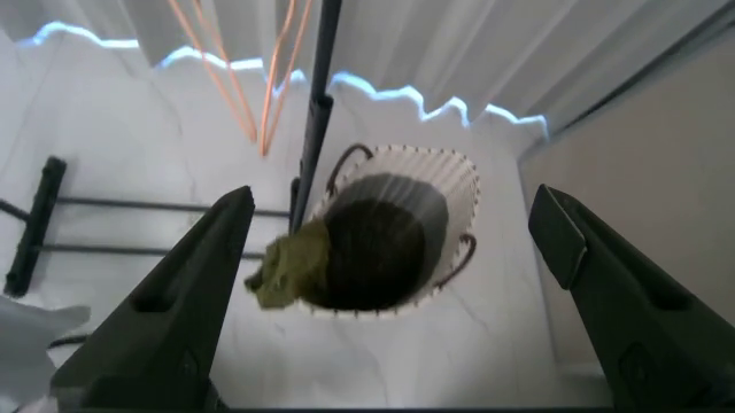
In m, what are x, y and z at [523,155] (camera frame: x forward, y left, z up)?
(1.529, -0.653, 0.212)

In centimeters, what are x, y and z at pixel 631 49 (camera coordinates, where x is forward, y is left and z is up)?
(112.7, -81.8, 48.3)

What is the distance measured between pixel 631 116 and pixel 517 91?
40.3 cm

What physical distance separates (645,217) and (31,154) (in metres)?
1.81

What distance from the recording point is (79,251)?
41.16 inches

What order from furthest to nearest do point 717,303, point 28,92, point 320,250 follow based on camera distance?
point 28,92 > point 717,303 > point 320,250

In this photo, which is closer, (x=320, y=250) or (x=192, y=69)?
(x=320, y=250)

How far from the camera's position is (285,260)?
26.55 inches

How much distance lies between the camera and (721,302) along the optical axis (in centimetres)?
85.6

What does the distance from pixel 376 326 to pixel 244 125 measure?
2.680ft

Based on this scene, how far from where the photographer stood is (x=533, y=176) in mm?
1439

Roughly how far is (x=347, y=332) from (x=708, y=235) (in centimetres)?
97.7

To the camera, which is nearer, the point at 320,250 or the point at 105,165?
the point at 320,250

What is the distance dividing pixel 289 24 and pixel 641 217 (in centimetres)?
117.7

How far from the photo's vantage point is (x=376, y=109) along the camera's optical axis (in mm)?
1450

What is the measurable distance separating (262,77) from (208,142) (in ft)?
1.09

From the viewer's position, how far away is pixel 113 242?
107.4 centimetres

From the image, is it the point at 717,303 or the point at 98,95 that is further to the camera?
the point at 98,95

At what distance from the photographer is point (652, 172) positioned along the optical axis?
1.02m

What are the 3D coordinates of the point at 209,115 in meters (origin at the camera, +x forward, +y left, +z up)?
(1.281, 0.540, 0.317)

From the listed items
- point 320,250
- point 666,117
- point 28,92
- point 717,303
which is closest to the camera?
point 320,250

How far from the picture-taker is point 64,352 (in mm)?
945

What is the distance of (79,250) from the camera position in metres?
1.04
